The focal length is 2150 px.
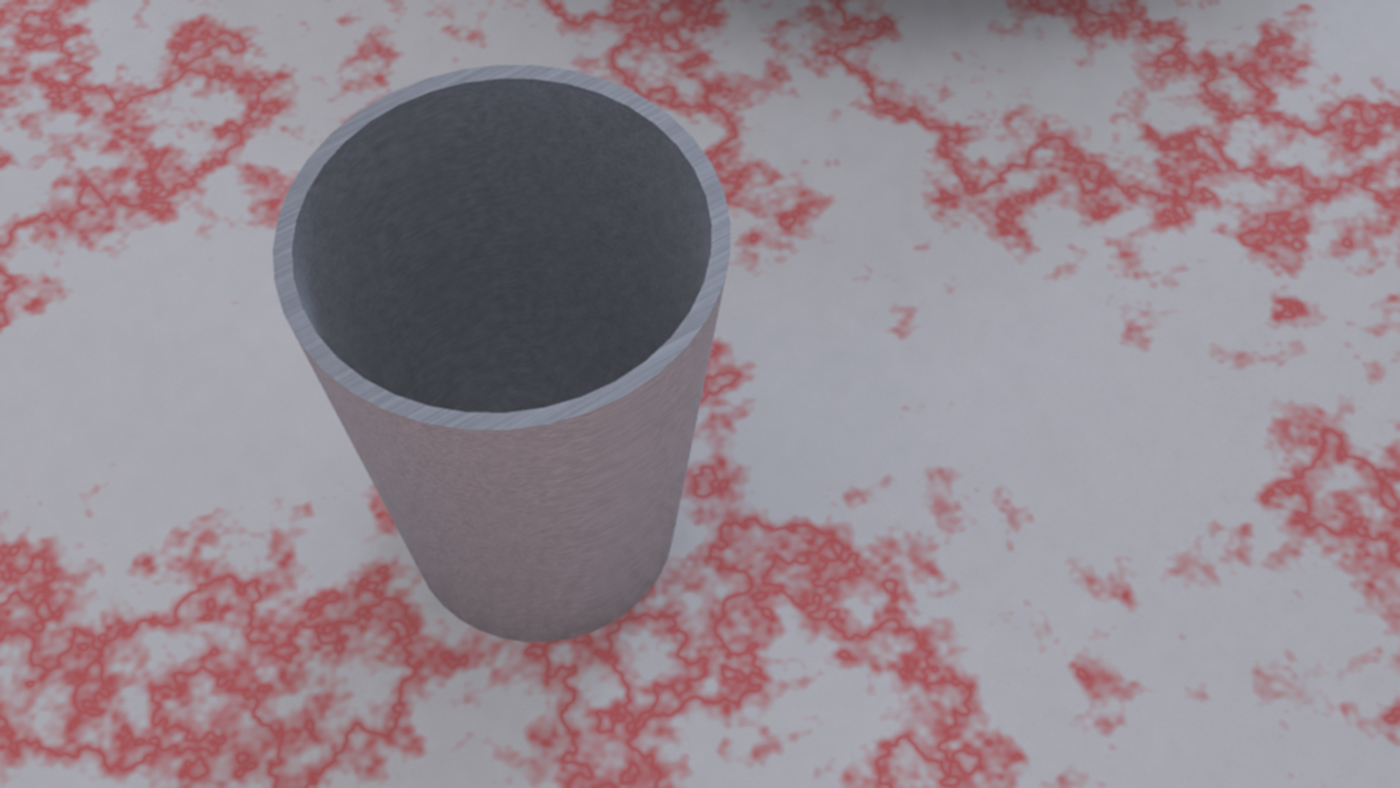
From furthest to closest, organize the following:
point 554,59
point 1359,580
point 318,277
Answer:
point 554,59
point 1359,580
point 318,277

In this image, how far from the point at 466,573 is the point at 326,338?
5.1cm

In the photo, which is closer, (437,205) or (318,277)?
(318,277)

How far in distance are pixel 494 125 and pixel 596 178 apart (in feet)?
0.065

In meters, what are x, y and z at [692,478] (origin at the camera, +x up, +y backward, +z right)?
(-0.017, -0.421, -0.001)

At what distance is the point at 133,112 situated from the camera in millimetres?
474

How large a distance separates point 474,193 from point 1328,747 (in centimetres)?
18.2

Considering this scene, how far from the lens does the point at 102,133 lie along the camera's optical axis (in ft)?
1.543

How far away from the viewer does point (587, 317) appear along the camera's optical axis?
1.309 feet

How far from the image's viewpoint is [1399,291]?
1.455ft

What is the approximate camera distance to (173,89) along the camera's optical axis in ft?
1.565

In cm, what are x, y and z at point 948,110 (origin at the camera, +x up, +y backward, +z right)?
(6.2, -47.2, 5.4)

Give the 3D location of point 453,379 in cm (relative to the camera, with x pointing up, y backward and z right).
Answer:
(0.3, -40.6, -4.7)

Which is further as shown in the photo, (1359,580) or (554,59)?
(554,59)

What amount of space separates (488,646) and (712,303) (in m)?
0.101

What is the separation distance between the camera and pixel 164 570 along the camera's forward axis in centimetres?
41.1

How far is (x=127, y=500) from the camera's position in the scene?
419 mm

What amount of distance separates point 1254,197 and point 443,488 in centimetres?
20.4

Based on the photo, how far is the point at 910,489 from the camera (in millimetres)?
419

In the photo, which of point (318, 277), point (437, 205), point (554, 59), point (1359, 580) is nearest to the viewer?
point (318, 277)

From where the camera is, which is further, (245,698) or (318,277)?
(245,698)

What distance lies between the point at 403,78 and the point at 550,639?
145 mm

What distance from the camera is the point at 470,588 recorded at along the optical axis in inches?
15.05
